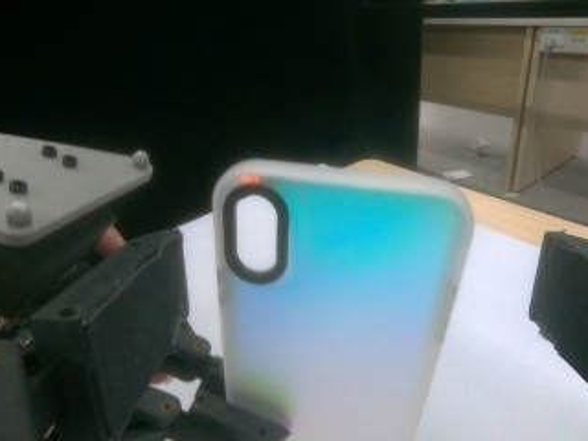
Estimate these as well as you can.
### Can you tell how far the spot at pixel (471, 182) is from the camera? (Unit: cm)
roughly 183.8 cm

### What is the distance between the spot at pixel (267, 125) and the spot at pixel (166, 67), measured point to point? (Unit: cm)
roughly 39.0 cm

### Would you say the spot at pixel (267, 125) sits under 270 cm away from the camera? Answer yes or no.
yes

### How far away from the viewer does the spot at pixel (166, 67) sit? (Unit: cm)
roughly 113.3 cm

